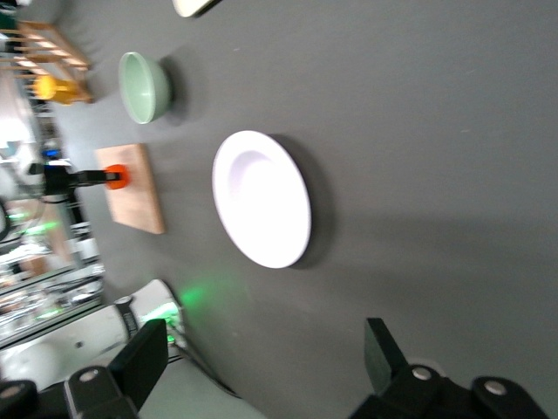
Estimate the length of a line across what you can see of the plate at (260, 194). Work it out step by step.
True size ≈ 21.4 cm
Edge pixels: (239, 132), (283, 266)
Size in pixels = √((283 − 239)² + (266 − 132)²) = 141 px
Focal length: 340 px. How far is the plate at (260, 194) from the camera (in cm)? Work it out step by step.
Depth = focal length × true size ÷ size in pixels = 340 × 21.4 ÷ 141 = 51.6 cm
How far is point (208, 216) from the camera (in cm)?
70.3
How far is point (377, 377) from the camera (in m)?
0.126
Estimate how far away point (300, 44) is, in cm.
42.6
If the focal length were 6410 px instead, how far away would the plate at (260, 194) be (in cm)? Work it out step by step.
Depth = focal length × true size ÷ size in pixels = 6410 × 21.4 ÷ 141 = 972.9 cm
